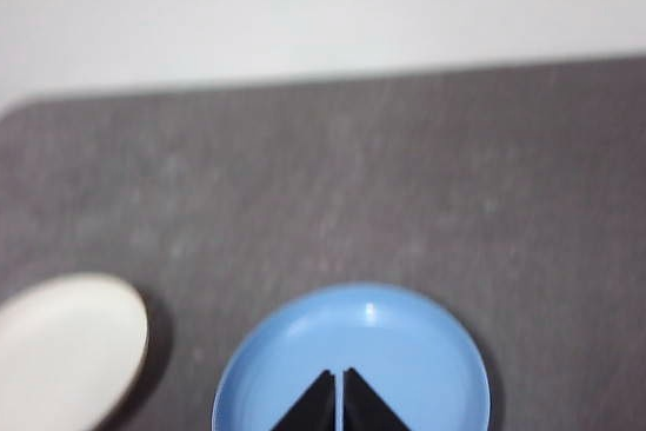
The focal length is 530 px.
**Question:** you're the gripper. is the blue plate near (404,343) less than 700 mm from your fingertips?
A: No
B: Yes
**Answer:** B: Yes

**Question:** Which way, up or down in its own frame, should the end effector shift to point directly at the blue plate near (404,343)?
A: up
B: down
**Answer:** B: down

